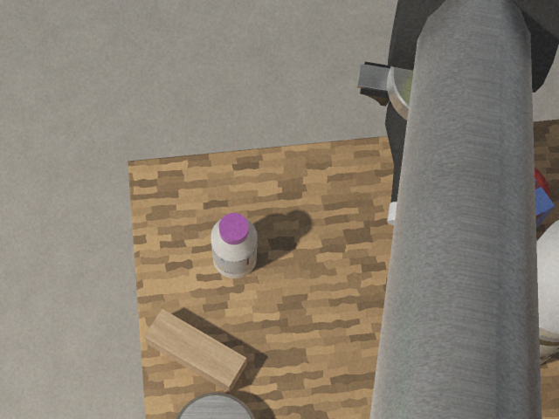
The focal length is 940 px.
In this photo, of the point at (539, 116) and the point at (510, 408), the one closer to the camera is the point at (510, 408).
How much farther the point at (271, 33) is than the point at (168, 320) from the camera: 1.154 m.
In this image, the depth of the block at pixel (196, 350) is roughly 0.966 m.
